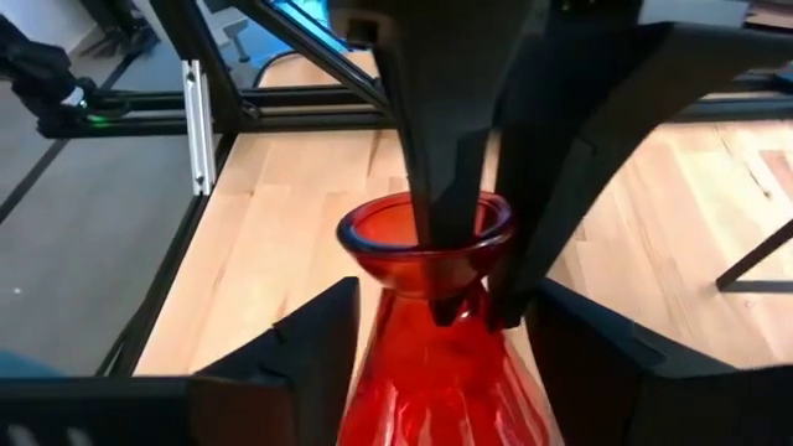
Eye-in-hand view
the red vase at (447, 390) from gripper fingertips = 2.5 cm
